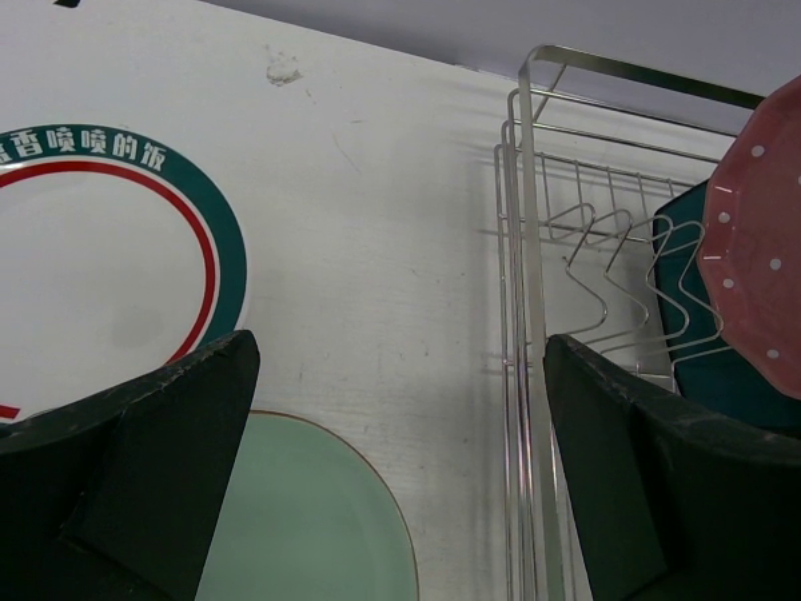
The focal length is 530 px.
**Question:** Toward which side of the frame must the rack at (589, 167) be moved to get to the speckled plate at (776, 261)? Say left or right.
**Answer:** Right.

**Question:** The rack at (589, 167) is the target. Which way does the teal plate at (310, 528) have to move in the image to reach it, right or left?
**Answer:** Right.

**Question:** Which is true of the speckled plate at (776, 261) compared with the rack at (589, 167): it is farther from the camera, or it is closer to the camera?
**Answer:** Closer.

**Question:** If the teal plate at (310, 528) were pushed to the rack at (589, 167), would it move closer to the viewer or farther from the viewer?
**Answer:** Farther.

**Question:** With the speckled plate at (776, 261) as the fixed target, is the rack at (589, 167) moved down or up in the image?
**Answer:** Down.

